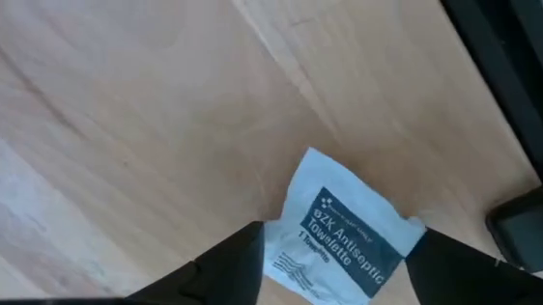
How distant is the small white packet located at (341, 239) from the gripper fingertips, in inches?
0.6 in in a straight line.
